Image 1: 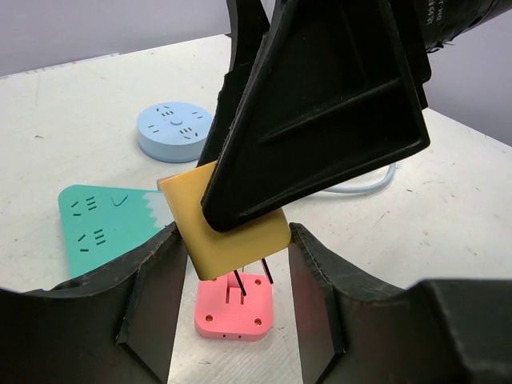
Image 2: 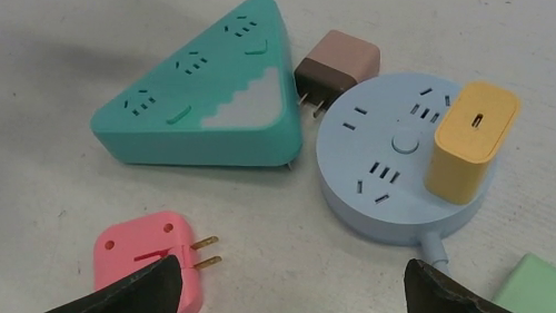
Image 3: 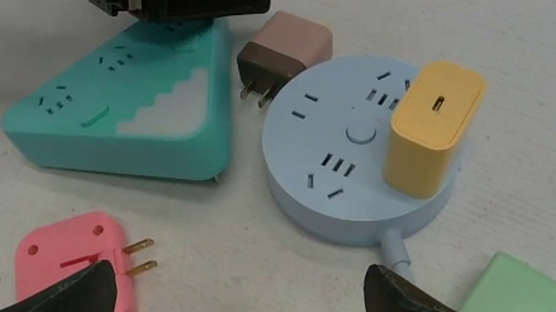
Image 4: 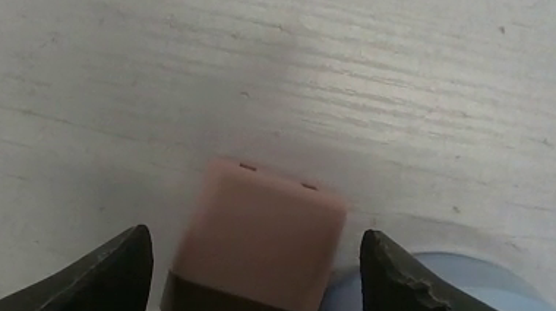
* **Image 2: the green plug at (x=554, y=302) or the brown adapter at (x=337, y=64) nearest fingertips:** The green plug
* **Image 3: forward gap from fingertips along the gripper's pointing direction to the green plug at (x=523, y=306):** 2 cm
